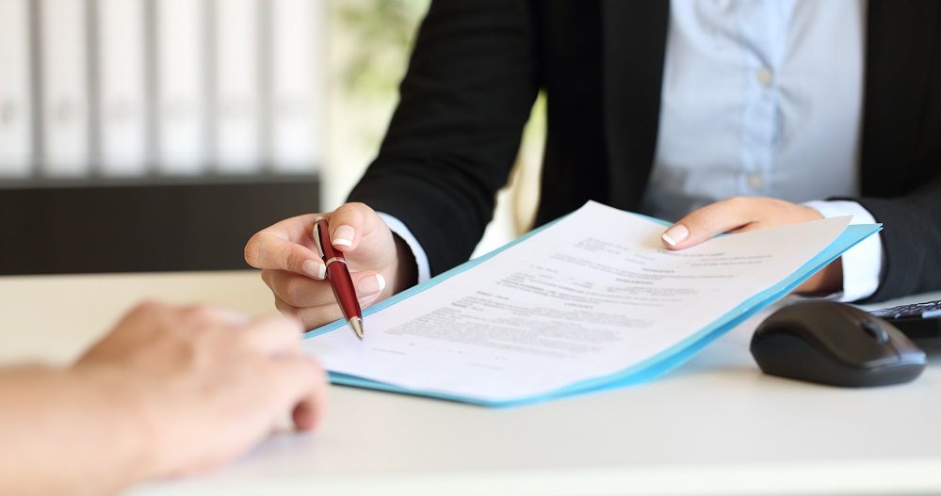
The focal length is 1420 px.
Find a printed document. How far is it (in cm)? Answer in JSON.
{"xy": [567, 306], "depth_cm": 86.4}
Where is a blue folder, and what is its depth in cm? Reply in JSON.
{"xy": [633, 371], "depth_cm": 76.6}
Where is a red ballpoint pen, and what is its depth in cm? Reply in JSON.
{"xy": [338, 277], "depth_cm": 90.2}
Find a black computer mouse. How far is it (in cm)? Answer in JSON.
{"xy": [835, 345], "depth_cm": 76.6}
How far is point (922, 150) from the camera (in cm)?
129.2
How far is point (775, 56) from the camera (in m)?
1.340
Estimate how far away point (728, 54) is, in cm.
135.3
